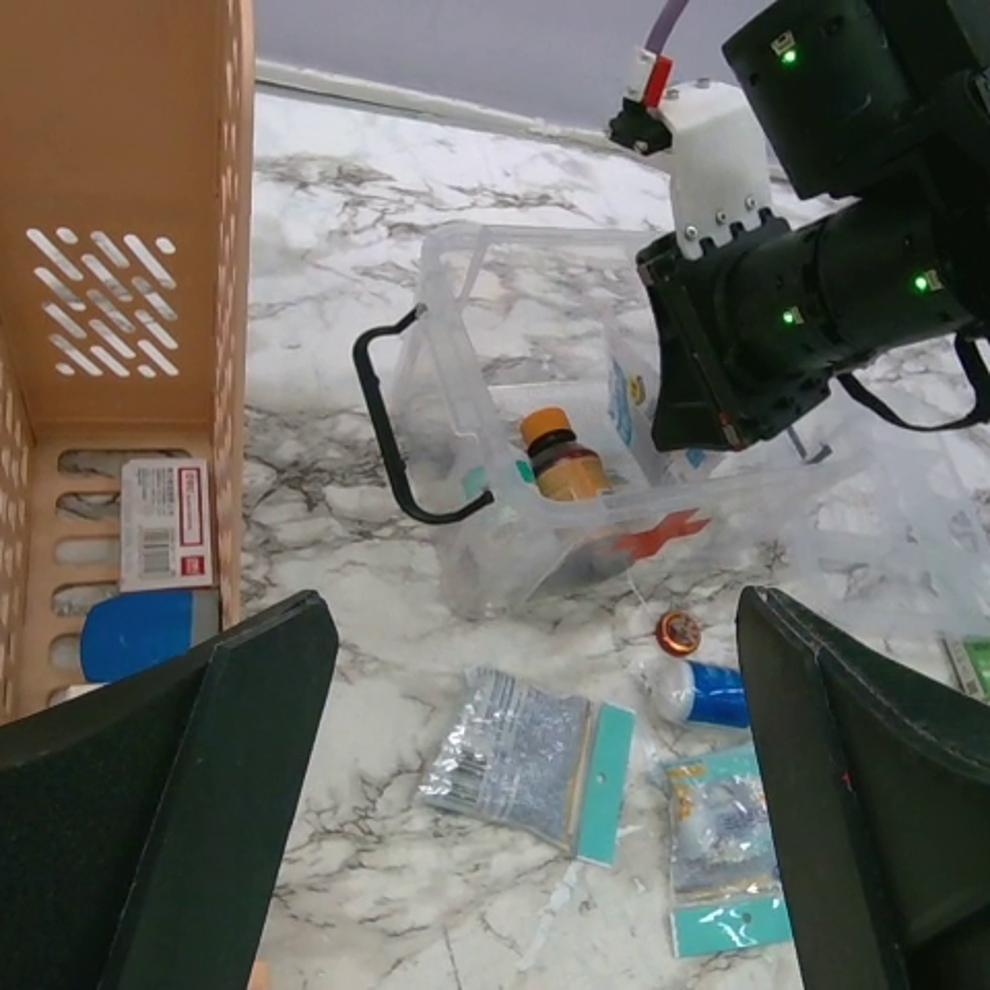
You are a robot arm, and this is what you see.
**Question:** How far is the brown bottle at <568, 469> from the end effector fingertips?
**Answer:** 296 mm

